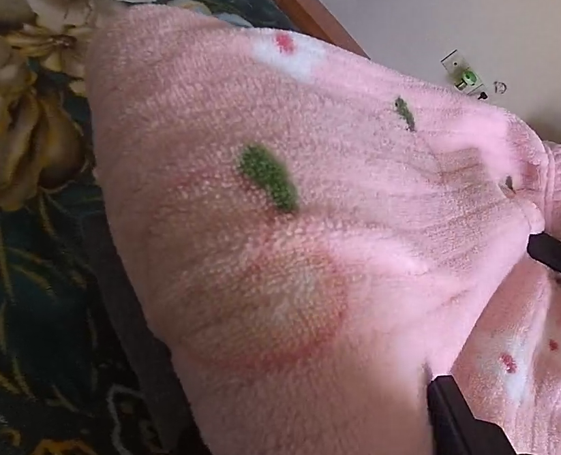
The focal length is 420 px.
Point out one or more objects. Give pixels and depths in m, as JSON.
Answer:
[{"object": "fleece garment", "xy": [303, 231], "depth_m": 0.095}]

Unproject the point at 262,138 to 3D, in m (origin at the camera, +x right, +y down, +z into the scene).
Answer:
(-0.005, -0.024, 0.110)

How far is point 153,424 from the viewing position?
173 mm

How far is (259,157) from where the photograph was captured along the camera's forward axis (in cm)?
10.4

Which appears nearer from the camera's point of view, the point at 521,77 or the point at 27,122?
the point at 27,122

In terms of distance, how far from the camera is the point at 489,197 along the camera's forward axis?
0.18m

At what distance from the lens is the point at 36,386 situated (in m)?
0.15

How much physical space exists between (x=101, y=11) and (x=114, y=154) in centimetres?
29.6

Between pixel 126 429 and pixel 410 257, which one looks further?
pixel 126 429

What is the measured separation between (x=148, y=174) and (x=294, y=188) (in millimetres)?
36

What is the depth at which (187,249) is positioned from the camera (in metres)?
0.09

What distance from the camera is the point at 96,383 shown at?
6.59 inches

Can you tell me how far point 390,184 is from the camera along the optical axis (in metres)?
0.13

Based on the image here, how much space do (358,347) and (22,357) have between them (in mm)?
147

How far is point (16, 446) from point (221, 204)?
0.445 feet

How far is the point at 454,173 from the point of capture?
6.92 inches

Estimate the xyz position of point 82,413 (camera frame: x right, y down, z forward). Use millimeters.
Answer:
(-89, 77, 155)

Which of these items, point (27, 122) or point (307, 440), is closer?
point (307, 440)
